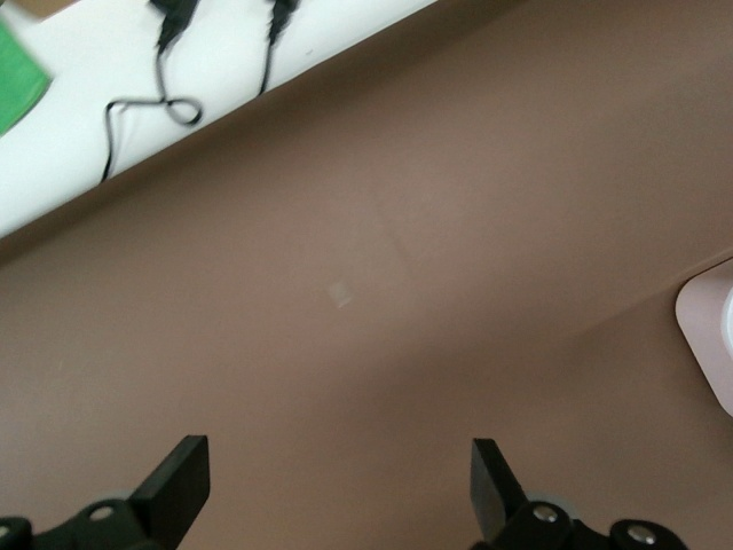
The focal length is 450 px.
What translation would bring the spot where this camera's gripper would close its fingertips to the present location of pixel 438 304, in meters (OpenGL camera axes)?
(0.090, 0.034, -0.359)

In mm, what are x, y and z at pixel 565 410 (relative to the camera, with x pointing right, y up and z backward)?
(231, -155, -522)

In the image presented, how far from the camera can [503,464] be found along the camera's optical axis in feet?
0.424

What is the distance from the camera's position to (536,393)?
522 mm

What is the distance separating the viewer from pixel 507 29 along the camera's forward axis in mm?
505

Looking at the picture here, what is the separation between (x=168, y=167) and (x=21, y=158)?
0.502ft

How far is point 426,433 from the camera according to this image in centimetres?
52.6

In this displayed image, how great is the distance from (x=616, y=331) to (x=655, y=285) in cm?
6.8

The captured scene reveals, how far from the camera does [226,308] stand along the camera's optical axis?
53.0cm

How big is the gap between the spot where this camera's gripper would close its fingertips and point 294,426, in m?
0.394

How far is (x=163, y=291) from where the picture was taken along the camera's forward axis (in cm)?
53.2

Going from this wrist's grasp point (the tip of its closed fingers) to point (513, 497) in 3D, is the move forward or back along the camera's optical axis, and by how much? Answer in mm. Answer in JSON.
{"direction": "back", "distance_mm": 48}

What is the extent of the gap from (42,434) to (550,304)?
0.641 m

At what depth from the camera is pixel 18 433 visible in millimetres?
551

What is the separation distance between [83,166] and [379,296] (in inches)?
14.66

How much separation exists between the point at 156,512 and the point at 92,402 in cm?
52.0

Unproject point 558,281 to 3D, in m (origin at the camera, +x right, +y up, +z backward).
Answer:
(0.220, -0.002, -0.517)

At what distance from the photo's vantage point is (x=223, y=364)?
1.744 ft

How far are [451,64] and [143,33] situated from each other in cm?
33.8

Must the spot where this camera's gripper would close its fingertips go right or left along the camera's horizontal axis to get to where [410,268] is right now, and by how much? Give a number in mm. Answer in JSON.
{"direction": "right", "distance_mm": 58}

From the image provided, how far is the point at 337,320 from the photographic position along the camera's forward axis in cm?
52.7

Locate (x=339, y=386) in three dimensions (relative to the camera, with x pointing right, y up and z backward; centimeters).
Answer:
(-3.6, -12.7, -52.9)
